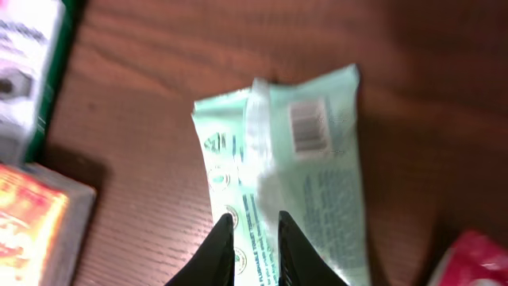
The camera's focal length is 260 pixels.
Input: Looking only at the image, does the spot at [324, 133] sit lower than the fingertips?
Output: No.
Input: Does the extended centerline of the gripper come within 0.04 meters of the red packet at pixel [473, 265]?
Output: No.
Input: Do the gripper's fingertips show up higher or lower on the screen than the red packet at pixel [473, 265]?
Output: Higher.
